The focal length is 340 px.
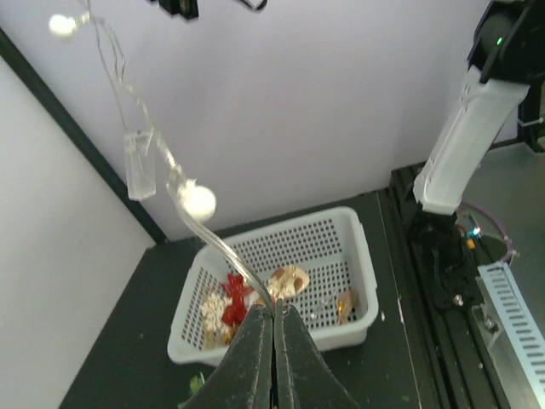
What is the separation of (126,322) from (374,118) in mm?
755

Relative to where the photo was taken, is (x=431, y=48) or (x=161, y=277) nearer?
(x=431, y=48)

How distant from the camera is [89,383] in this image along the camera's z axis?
69.3 centimetres

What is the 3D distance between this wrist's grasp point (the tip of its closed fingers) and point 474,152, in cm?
43.6

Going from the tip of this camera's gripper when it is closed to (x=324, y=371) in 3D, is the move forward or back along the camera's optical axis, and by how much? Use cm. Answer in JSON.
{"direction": "back", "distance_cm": 3.8}

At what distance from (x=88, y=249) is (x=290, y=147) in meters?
0.566

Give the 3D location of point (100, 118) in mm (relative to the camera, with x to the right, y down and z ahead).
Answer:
(-439, -225, 841)

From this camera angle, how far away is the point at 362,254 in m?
0.538

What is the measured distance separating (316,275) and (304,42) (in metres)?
0.475

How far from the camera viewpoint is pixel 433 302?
53.1 cm

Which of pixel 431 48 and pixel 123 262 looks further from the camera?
pixel 123 262

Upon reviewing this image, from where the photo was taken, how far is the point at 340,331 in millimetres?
451

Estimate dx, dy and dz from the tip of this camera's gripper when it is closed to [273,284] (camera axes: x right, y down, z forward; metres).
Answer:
(-0.001, 0.121, 0.569)

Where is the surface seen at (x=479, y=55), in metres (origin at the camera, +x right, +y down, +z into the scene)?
(0.243, -0.178, 0.389)

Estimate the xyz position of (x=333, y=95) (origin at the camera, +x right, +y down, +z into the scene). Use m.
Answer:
(0.132, -0.247, 0.739)

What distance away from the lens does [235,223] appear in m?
1.013

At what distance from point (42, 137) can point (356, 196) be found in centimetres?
76.7

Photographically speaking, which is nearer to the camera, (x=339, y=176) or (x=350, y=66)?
(x=350, y=66)

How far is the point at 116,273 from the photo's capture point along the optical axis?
895mm

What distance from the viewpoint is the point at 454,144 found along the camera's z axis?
43.0 cm

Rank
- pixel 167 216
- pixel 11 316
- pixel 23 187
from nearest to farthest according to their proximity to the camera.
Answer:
1. pixel 11 316
2. pixel 23 187
3. pixel 167 216

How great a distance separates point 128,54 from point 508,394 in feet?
2.947

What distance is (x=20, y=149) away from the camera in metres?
0.725

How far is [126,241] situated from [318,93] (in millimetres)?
663

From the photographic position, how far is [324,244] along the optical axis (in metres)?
0.677

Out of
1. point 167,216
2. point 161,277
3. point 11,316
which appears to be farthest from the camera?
point 167,216

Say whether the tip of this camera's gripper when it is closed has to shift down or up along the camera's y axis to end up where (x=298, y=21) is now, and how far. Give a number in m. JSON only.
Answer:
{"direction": "up", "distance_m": 0.399}
